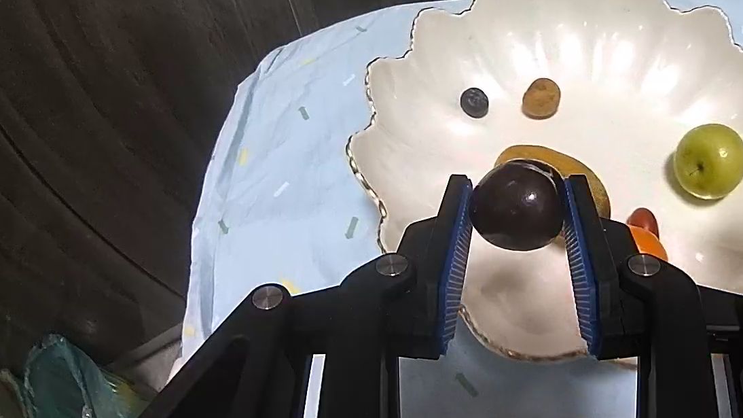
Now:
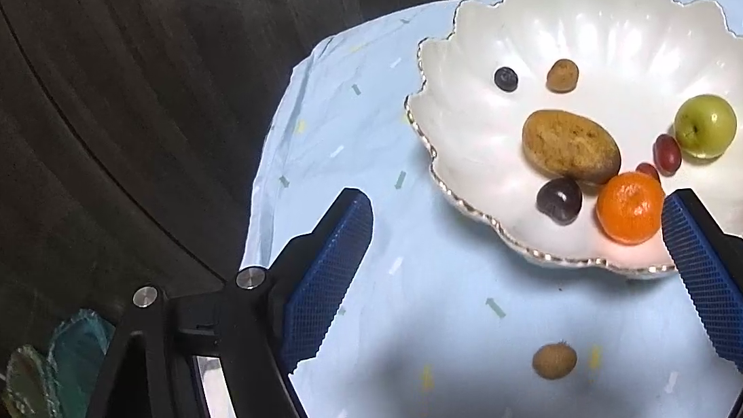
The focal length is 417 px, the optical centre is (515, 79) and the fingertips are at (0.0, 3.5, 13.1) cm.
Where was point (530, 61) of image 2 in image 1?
[502, 80]
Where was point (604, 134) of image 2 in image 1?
[590, 174]
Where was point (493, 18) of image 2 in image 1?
[459, 29]
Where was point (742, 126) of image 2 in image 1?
out of view
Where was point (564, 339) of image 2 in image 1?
out of view
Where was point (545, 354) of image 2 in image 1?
out of view
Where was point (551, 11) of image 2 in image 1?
[527, 19]
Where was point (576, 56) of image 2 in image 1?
[557, 74]
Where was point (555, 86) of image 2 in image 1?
[532, 111]
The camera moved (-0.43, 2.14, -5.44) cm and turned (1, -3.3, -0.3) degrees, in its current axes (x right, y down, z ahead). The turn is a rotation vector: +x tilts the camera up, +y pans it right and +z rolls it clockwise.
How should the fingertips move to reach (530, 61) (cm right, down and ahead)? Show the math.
Match in image 1: (502, 80)
Lens distortion: small
With the camera's turn undone = (502, 80) rotated by (-1, 3.3, 0.3) degrees = (526, 87)
Parallax in y = 87 - 61 = 26 px
Pixels from centre = 87 - 79 = 8 px
Depth = (focal length × move down - pixels from centre × move ahead) / parallax = (417 × 2.14 - 8 × (-5.44)) / 26 = (892.38 - (-43.52)) / 26 = 935.9 / 26 = 36.0 cm
Right of the camera = (x - centre x) × depth / focal length = (530 - 515) × 36.0 / 417 = 1.3 cm
Down from the camera = (y - centre y) × depth / focal length = (61 - 79) × 36.0 / 417 = -1.6 cm
Offset = (right, down, depth) - fingertips = (1.3, -1.6, 36.0) - (0.0, 3.5, 13.1) = (1.3, -5.1, 22.9) cm
If I closed now, would that point be between the fingertips? no
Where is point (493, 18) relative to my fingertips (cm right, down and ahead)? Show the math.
Match in image 1: (459, 29)
Lens distortion: small
With the camera's turn undone = (459, 29) rotated by (-1, 3.3, 0.3) degrees = (484, 36)
Parallax in y = 36 - 18 = 18 px
Pixels from centre = 36 - 79 = -43 px
Depth = (focal length × move down - pixels from centre × move ahead) / parallax = (417 × 2.14 - (-43) × (-5.44)) / 18 = (892.38 - 233.92) / 18 = 658.46 / 18 = 36.6 cm
Right of the camera = (x - centre x) × depth / focal length = (493 - 515) × 36.6 / 417 = -1.9 cm
Down from the camera = (y - centre y) × depth / focal length = (18 - 79) × 36.6 / 417 = -5.4 cm
Offset = (right, down, depth) - fingertips = (-1.9, -5.4, 36.6) - (0.0, 3.5, 13.1) = (-1.9, -8.9, 23.5) cm
If I closed now, would that point be between the fingertips? no
